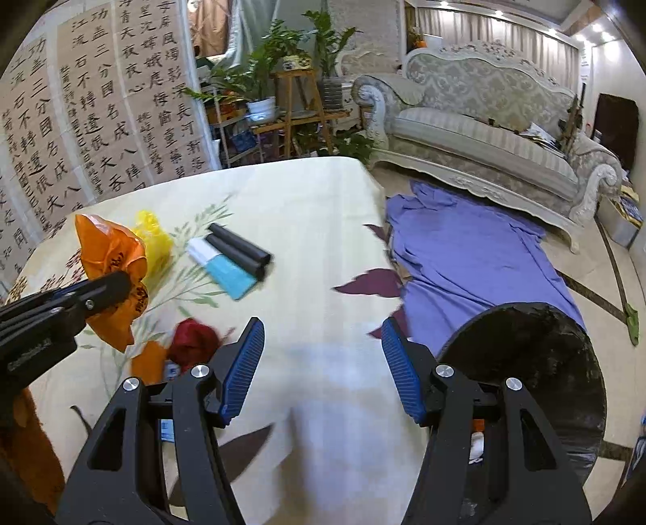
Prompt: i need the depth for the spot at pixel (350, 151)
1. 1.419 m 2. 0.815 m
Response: 1

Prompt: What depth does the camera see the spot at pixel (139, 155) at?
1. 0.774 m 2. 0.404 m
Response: 1

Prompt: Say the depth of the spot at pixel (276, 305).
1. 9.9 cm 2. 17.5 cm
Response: 2

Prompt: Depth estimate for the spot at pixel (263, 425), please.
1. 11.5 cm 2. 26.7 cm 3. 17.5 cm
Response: 1

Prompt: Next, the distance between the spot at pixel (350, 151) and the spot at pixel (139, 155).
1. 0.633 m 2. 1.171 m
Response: 2

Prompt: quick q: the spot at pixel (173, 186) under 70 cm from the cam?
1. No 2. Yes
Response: 2

